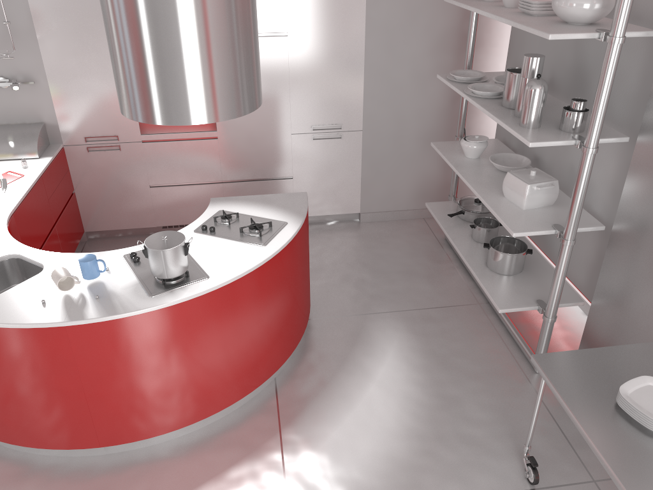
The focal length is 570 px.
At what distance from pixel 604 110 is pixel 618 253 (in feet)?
2.61

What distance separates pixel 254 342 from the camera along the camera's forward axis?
3047 millimetres

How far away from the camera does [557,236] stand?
10.1 ft

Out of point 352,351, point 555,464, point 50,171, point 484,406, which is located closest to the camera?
point 555,464

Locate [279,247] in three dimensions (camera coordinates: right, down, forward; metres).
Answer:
(-0.25, 0.02, 3.01)

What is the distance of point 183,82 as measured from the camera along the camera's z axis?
7.45ft

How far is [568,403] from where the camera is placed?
2.30 metres

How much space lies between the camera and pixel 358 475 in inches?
111

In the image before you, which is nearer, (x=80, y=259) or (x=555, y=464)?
(x=80, y=259)

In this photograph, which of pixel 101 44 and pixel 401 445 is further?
pixel 101 44

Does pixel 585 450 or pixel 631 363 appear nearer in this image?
pixel 631 363

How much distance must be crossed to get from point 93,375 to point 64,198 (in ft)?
7.31

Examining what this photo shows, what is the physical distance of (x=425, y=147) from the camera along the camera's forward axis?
4.91m

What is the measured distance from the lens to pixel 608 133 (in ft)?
9.55

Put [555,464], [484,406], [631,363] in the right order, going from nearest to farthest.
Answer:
[631,363] < [555,464] < [484,406]

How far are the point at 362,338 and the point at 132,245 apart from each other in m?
2.27

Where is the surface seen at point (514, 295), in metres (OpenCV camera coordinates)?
(1.14, 0.31, 3.43)

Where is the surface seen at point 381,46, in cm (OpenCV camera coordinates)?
(43, -156, 443)

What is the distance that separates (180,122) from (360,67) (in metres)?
2.48

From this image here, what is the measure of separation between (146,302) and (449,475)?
1.69 m

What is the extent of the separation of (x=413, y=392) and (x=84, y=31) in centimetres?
338

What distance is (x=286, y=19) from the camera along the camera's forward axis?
4232mm

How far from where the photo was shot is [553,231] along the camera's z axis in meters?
3.08
